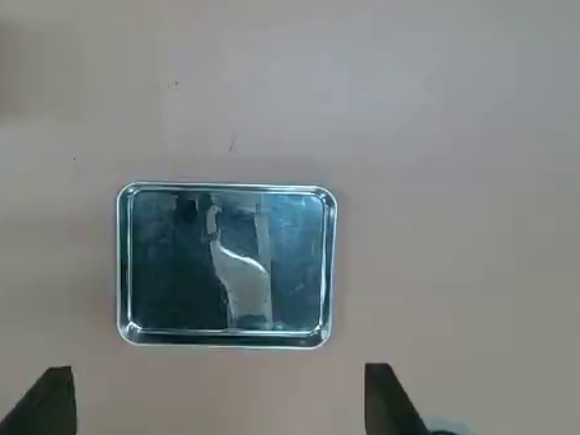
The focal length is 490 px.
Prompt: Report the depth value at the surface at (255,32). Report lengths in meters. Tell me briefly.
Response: The camera sees the surface at (255,32) at a depth of 0.576m.

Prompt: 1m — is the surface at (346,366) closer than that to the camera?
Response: Yes.

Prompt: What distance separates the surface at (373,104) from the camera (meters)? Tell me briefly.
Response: From the lens, the surface at (373,104) is about 0.602m away.

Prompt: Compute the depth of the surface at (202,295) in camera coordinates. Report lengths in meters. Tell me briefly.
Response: In camera coordinates, the surface at (202,295) has a depth of 0.617m.

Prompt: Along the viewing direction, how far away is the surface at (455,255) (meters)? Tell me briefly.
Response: In camera coordinates, the surface at (455,255) has a depth of 0.640m.

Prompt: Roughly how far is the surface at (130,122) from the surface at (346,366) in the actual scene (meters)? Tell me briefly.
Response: Taking depth into account, the surface at (130,122) and the surface at (346,366) are 0.413m apart.

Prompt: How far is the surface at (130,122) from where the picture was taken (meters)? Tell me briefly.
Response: Measured from the camera, the surface at (130,122) is 0.580m away.

